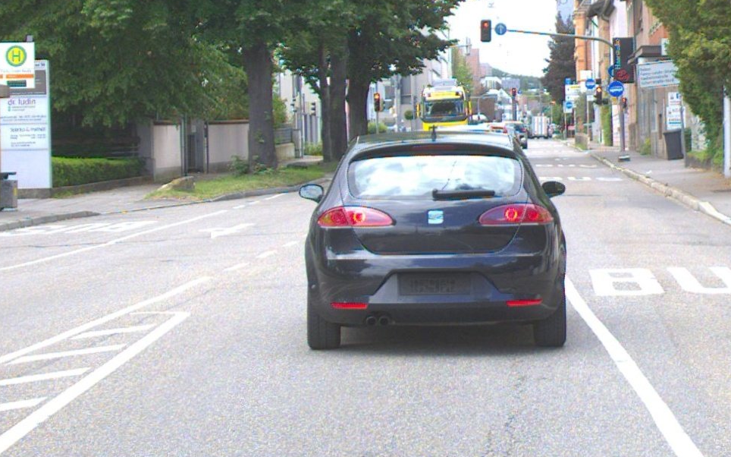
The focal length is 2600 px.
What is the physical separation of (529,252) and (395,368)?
1.53 metres

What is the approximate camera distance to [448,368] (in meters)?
15.1

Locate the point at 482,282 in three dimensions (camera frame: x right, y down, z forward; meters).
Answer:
(0.73, 0.33, 16.18)

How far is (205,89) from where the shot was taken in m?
75.3

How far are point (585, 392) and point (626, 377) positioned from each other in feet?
2.76

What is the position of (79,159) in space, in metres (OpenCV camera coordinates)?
(-6.81, -1.63, 62.25)

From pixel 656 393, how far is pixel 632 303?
6.52 metres

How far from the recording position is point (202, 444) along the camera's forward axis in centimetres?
1166

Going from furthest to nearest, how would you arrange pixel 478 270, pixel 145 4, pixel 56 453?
1. pixel 145 4
2. pixel 478 270
3. pixel 56 453

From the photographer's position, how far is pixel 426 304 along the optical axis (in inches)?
638

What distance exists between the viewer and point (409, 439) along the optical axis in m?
11.8

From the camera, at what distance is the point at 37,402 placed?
13.5 meters

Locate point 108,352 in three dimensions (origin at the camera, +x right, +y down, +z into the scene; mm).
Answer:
(-1622, 780, 16584)

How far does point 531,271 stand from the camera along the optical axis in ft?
53.4

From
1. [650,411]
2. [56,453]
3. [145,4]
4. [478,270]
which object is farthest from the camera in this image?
[145,4]

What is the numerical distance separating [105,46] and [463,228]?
196 ft

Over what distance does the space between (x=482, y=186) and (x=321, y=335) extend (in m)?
1.73

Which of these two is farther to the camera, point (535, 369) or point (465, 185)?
point (465, 185)

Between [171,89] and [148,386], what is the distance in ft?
200

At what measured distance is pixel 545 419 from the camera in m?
12.6

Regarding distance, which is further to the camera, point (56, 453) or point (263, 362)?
point (263, 362)

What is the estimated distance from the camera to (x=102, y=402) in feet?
44.3

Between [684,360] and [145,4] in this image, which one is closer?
[684,360]
